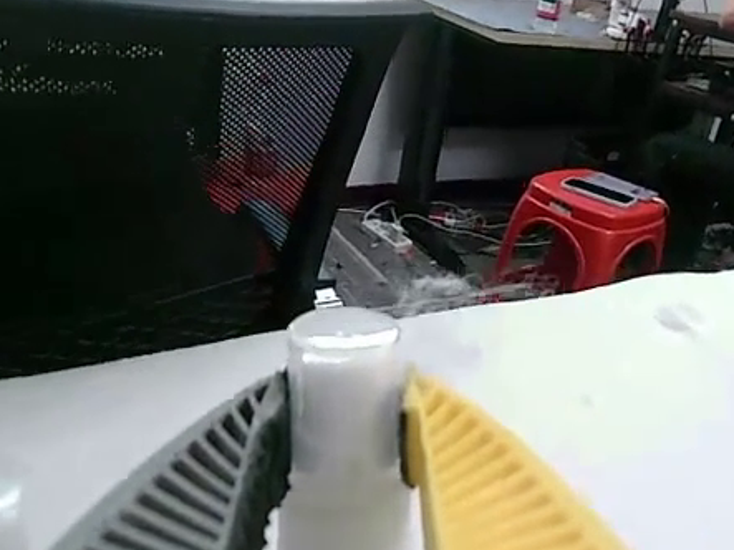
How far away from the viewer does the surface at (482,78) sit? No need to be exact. Roughly 228 cm
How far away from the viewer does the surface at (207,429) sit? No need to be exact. Roughly 11 cm
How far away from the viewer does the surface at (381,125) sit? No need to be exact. Roughly 241 cm
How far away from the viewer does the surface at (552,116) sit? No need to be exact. Roughly 243 cm
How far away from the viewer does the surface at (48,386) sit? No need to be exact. Roughly 38 cm
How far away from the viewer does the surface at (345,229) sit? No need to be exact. Roughly 227 cm
